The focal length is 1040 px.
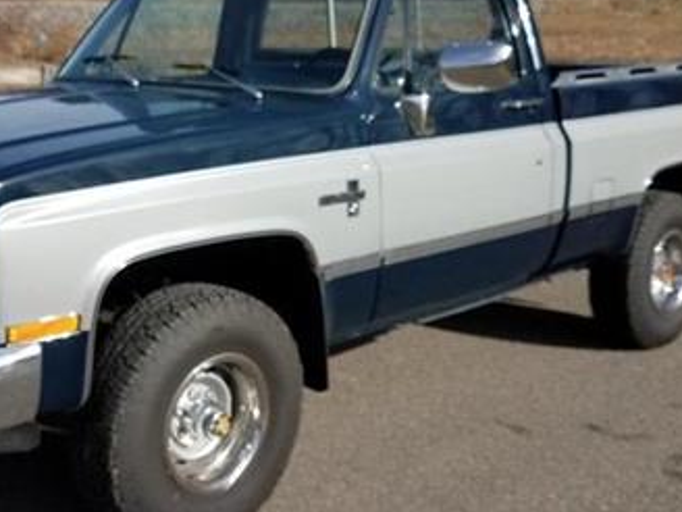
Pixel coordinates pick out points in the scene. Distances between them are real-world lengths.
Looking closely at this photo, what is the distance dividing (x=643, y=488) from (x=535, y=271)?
49.4 inches

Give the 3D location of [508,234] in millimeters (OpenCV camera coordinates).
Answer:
(748, -102, 4784)

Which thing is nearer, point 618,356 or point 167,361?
point 167,361

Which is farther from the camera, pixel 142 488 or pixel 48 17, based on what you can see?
pixel 48 17

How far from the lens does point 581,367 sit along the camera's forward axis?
5562 millimetres

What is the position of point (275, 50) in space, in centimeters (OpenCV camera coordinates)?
(-28, -89, 446)

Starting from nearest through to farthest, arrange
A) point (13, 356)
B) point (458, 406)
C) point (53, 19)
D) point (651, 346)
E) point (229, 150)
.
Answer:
point (13, 356), point (229, 150), point (458, 406), point (651, 346), point (53, 19)

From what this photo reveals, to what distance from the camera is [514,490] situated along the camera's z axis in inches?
161

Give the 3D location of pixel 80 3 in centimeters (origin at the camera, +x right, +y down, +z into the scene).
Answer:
(-888, -861, 3441)

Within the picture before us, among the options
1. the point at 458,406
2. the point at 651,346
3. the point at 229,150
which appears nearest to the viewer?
the point at 229,150

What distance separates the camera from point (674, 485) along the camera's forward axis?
420 centimetres

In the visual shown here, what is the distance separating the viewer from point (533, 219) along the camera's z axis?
4.90 meters

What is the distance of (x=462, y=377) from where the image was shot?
5308 millimetres

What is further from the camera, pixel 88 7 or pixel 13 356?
pixel 88 7

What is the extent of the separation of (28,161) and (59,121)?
1.97 ft

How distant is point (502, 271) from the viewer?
15.9ft

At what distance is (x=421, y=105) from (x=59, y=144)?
5.30ft

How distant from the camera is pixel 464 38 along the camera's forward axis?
4808 millimetres

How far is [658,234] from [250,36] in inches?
102

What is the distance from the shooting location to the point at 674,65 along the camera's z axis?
5992 mm

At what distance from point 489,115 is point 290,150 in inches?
49.9

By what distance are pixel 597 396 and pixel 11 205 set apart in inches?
126

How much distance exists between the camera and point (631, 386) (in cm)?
531
